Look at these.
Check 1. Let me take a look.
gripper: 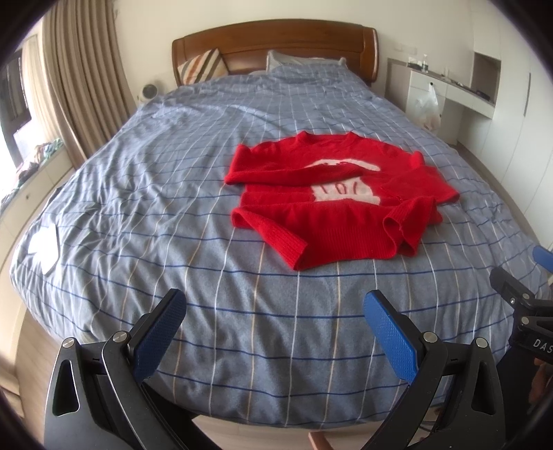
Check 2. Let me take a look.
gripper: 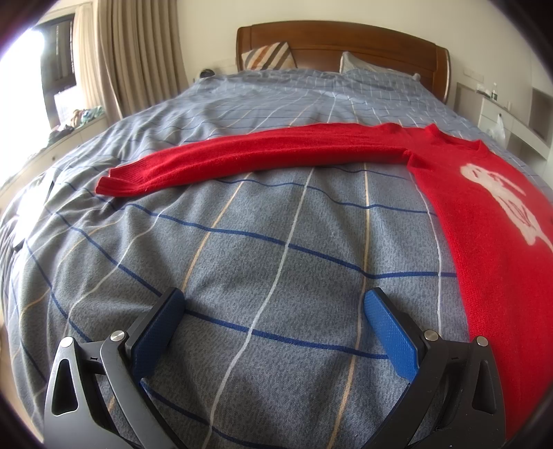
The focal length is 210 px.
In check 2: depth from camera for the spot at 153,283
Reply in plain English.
It's roughly 3.8 in from the lens.
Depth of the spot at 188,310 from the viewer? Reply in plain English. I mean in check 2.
About 3.6 in.
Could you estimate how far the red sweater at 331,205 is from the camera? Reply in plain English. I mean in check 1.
The camera is 11.5 in from the red sweater at 331,205.
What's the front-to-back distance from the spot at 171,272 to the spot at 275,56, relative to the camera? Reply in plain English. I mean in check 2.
45.9 in behind.
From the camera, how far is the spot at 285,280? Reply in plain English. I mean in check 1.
10.1 in, roughly.
